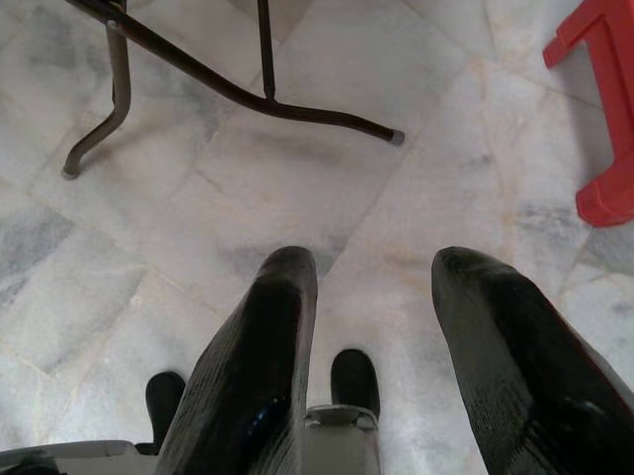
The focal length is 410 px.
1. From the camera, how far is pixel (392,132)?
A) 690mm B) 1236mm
A
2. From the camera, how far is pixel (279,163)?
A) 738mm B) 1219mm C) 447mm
A
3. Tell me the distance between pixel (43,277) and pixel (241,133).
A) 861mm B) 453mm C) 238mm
B
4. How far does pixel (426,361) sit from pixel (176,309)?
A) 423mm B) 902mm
A
